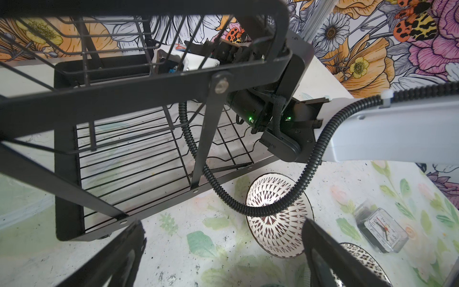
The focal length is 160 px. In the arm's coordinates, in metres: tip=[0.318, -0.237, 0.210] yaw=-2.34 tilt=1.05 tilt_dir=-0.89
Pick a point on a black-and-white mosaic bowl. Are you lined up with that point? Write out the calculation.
Black-and-white mosaic bowl: at (280, 231)
Spot straight below the gripper: (197, 243)
Gap right in the image ~ 0.140 m
Gap up in the image ~ 0.015 m
Image right, in the arm's axes = (cos(yaw), sin(yaw)) = (cos(-2.34), sin(-2.34)) = (-0.696, -0.718)
Image up, in the arm's axes = (-sin(yaw), cos(yaw)) = (0.718, -0.696)
Move = gap right * image right + gap up * image up = 0.140 * (-0.696, -0.718) + 0.015 * (0.718, -0.696) = (-0.087, -0.111) m
Target = tip + move = (0.318, -0.237) + (-0.087, -0.111) = (0.231, -0.348) m
Distance to move = sqrt((-0.087)**2 + (-0.111)**2) = 0.141 m
Lined up (within 0.02 m)? 0.141 >= 0.02, so no
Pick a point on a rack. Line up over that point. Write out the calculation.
Rack: at (124, 104)
Spot straight below the gripper: (197, 243)
Gap right in the image ~ -0.054 m
Gap up in the image ~ 0.045 m
Image right, in the arm's axes = (cos(yaw), sin(yaw)) = (cos(-2.34), sin(-2.34)) = (-0.696, -0.718)
Image up, in the arm's axes = (-sin(yaw), cos(yaw)) = (0.718, -0.696)
Move = gap right * image right + gap up * image up = -0.054 * (-0.696, -0.718) + 0.045 * (0.718, -0.696) = (0.070, 0.007) m
Target = tip + move = (0.318, -0.237) + (0.070, 0.007) = (0.388, -0.230) m
Distance to move = sqrt(0.070**2 + 0.007**2) = 0.070 m
Already lined up (within 0.02 m)? 0.070 >= 0.02, so no
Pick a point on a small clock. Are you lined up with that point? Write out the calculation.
Small clock: at (382, 228)
Spot straight below the gripper: (197, 243)
Gap right in the image ~ 0.350 m
Gap up in the image ~ 0.018 m
Image right, in the arm's axes = (cos(yaw), sin(yaw)) = (cos(-2.34), sin(-2.34)) = (-0.696, -0.718)
Image up, in the arm's axes = (-sin(yaw), cos(yaw)) = (0.718, -0.696)
Move = gap right * image right + gap up * image up = 0.350 * (-0.696, -0.718) + 0.018 * (0.718, -0.696) = (-0.231, -0.264) m
Target = tip + move = (0.318, -0.237) + (-0.231, -0.264) = (0.087, -0.501) m
Distance to move = sqrt((-0.231)**2 + (-0.264)**2) = 0.351 m
Lined up (within 0.02 m)? 0.351 >= 0.02, so no
